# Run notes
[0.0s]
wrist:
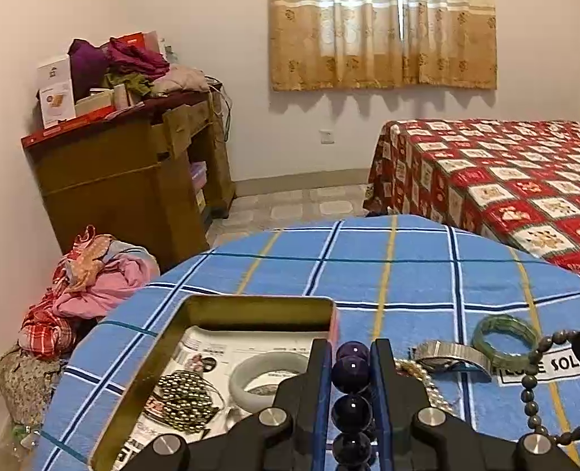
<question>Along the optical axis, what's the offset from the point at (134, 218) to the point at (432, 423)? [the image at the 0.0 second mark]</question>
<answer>Approx. -112.9 centimeters</answer>
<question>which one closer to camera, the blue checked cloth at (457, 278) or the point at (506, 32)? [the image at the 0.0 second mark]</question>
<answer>The blue checked cloth at (457, 278)</answer>
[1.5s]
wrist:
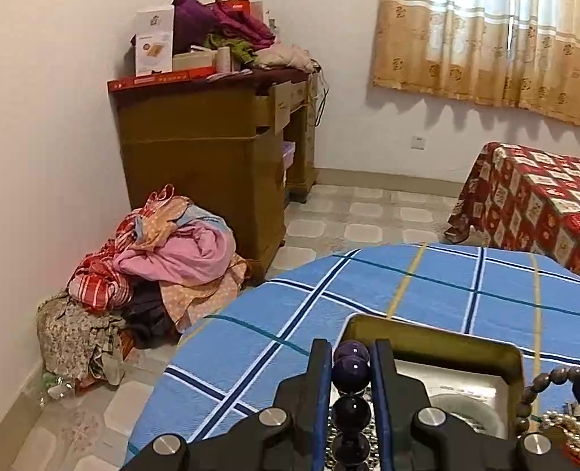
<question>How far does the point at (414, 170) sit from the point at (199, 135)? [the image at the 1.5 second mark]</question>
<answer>Approx. 151.5 centimeters</answer>
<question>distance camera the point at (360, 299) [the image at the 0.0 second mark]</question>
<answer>Approx. 34.3 centimeters</answer>
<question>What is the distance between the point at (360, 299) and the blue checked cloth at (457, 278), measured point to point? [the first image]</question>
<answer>Approx. 11.0 centimeters</answer>
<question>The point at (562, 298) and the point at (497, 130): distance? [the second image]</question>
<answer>Approx. 198.1 centimeters</answer>
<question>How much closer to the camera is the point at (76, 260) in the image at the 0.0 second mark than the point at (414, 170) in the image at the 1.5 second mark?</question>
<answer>113.9 centimeters</answer>
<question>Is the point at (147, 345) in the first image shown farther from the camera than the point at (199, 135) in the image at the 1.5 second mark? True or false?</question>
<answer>False</answer>
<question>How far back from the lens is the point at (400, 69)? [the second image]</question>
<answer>Approx. 180.7 centimeters</answer>
